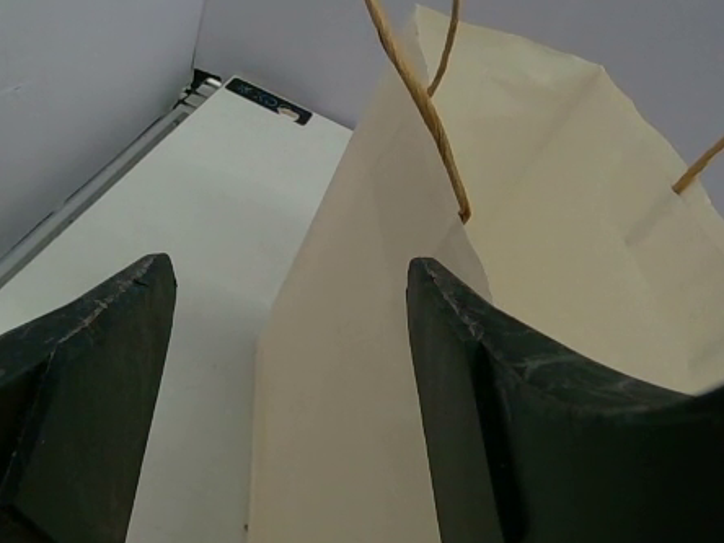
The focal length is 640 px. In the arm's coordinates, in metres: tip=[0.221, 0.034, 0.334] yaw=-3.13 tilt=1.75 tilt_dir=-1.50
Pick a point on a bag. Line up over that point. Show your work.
Bag: at (581, 232)
Going straight down, the gripper lands: below the picture
Gap right in the picture ≈ 0.175 m
Gap up in the picture ≈ 0.141 m
Picture right, in the arm's axes = (cos(yaw), sin(yaw)) = (cos(-3.13), sin(-3.13)) = (-1.000, -0.012)
Picture up, in the arm's axes = (-sin(yaw), cos(yaw)) = (0.012, -1.000)
Move = gap right · picture right + gap up · picture up = 0.175 · (-1.000, -0.012) + 0.141 · (0.012, -1.000) = (-0.173, -0.143) m
New position = tip + move = (0.221, 0.034) + (-0.173, -0.143) = (0.048, -0.109) m
Distance to move = √((-0.173)² + (-0.143)²) = 0.224 m
Lined up before the move (within 0.02 m)? 0.224 ≥ 0.02, so no
